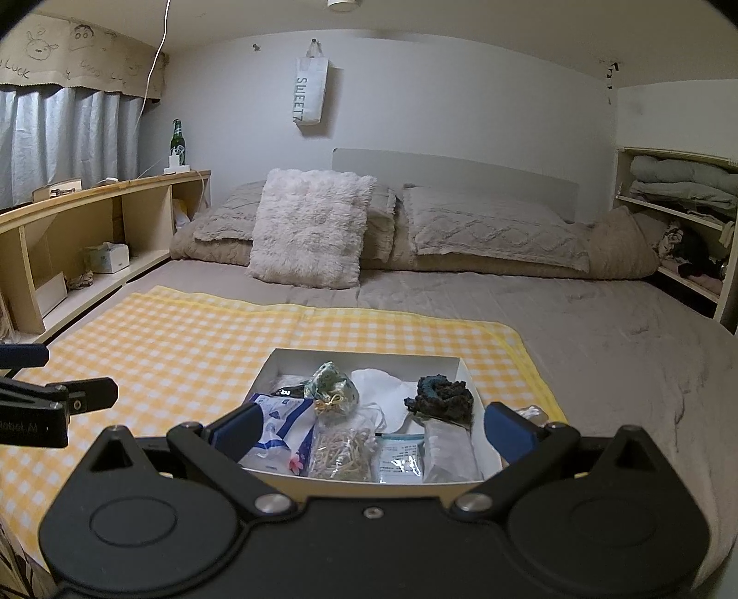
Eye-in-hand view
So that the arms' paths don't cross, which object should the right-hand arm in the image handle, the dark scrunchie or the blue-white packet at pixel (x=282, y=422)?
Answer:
The dark scrunchie
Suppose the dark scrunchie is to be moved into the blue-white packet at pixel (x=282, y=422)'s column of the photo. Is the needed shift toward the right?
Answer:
No
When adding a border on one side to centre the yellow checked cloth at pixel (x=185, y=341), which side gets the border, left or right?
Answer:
Left
